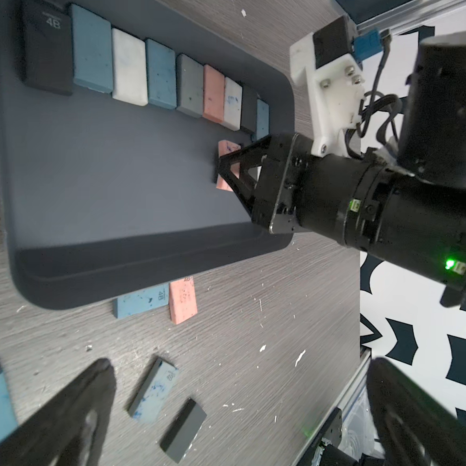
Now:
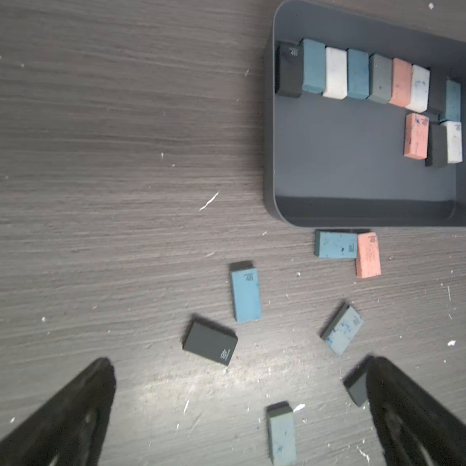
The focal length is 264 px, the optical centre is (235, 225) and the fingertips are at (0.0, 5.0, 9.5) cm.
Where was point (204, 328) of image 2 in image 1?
out of view
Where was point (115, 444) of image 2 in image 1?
out of view
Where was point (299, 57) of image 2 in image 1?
[65, 32]
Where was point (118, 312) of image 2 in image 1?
out of view
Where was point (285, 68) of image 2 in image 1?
[36, 44]
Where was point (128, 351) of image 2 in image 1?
out of view
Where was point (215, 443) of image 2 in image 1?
out of view
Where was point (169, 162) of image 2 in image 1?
out of view
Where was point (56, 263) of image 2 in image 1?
out of view
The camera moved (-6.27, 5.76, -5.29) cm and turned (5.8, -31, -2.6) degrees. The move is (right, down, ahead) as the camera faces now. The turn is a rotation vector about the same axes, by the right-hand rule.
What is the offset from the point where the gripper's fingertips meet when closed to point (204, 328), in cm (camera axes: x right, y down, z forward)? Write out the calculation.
Match in image 1: out of view, so can't triangulate
Depth ≈ 23.4 cm
Right of the camera ≈ -2.8 cm
Down from the camera ≈ 8.5 cm
From the fingertips = (right, down, depth) - fingertips = (-2.8, 8.5, 23.4) - (0.0, 5.0, 9.5) = (-2.8, 3.5, 13.9) cm
Would the fingertips close on that exact spot? no
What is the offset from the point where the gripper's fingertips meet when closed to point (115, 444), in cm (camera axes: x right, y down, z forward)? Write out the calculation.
Match in image 1: out of view, so can't triangulate
Depth ≈ 22.1 cm
Right of the camera ≈ -10.1 cm
Down from the camera ≈ 17.2 cm
From the fingertips = (right, down, depth) - fingertips = (-10.1, 17.2, 22.1) - (0.0, 5.0, 9.5) = (-10.1, 12.2, 12.6) cm
Would the fingertips close on that exact spot? no
